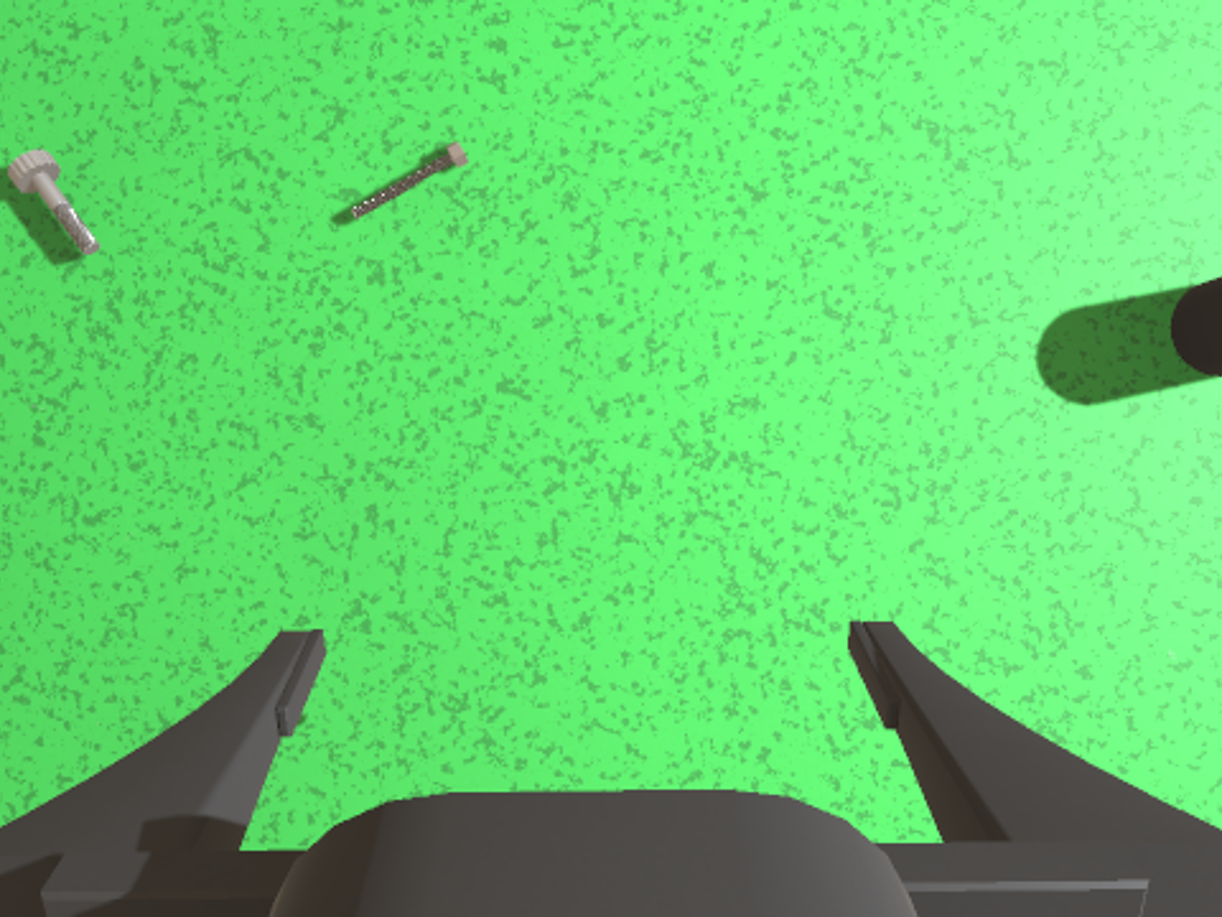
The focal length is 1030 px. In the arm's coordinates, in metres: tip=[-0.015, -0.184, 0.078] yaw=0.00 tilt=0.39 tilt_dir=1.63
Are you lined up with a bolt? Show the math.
Bolt: pixel (413, 179)
Where the gripper would land: (592, 586)
Error right in the picture ≈ -0.035 m
Error up in the picture ≈ 0.086 m
Picture right, in the arm's axes = (cos(yaw), sin(yaw)) = (cos(0.00), sin(0.00)) = (1.000, 0.000)
Picture up, in the arm's axes = (-sin(yaw), cos(yaw)) = (0.000, 1.000)
Move = error right * picture right + error up * picture up = -0.035 * (1.000, 0.000) + 0.086 * (0.000, 1.000) = (-0.035, 0.086) m
Target = tip + move = (-0.015, -0.184) + (-0.035, 0.086) = (-0.050, -0.098) m
Distance to move = sqrt((-0.035)^2 + 0.086^2) = 0.093 m
Lined up (within 0.02 m)? 0.093 >= 0.02, so no
